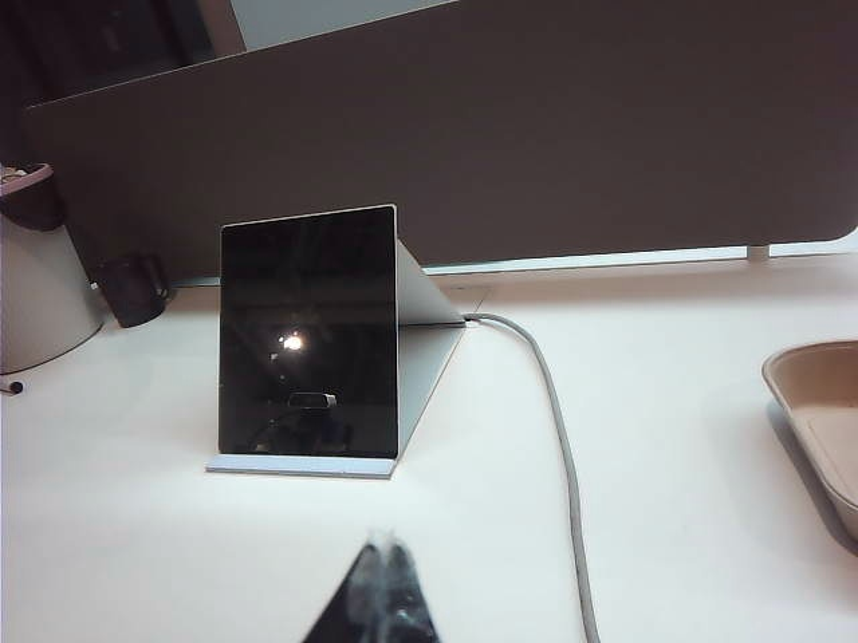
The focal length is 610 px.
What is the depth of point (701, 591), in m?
0.37
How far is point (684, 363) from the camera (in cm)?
57.2
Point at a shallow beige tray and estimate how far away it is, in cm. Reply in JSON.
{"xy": [811, 378], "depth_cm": 48.1}
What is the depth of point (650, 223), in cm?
71.9
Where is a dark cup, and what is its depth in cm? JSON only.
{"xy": [132, 280], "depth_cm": 95.5}
